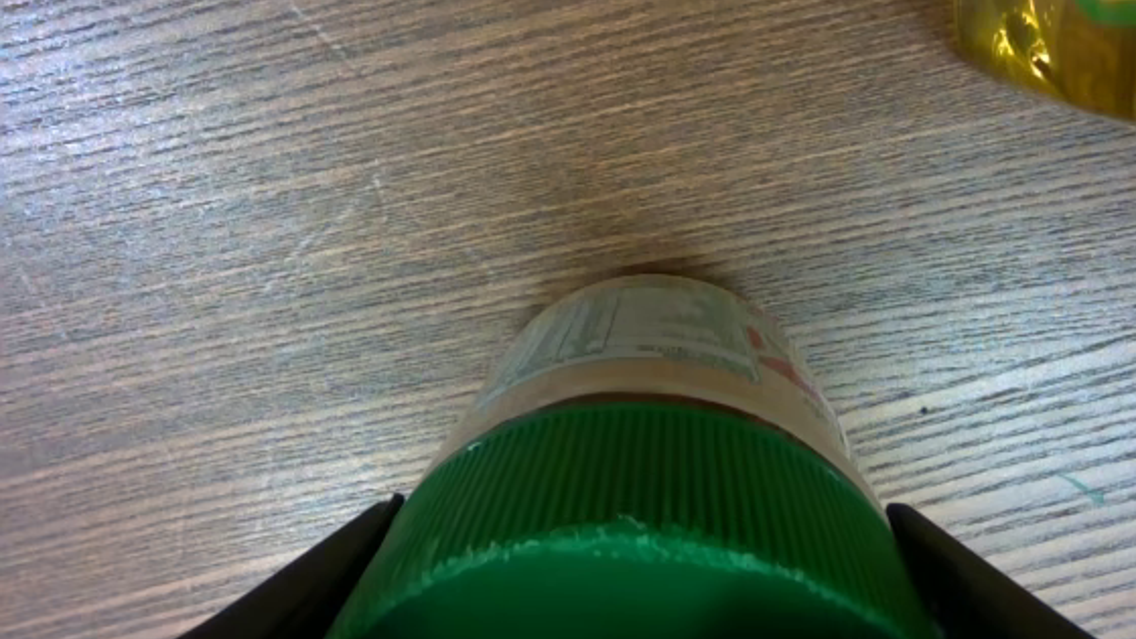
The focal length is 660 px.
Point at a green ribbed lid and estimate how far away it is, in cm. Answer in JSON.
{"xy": [637, 530], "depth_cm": 6.0}
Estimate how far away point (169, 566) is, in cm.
14.8
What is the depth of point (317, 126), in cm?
11.8
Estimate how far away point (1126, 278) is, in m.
0.14
